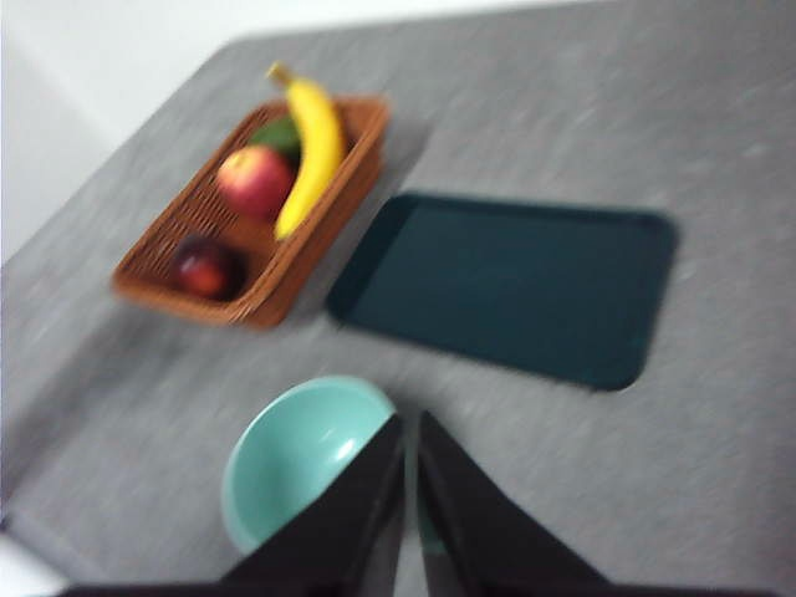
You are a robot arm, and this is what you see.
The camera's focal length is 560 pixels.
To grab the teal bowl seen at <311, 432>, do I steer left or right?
Confirmed: left.
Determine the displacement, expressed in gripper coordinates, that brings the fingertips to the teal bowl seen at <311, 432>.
The gripper should go 7.0 cm left, 16.6 cm down and 23.9 cm forward.
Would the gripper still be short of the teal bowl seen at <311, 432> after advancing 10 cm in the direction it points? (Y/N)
Y
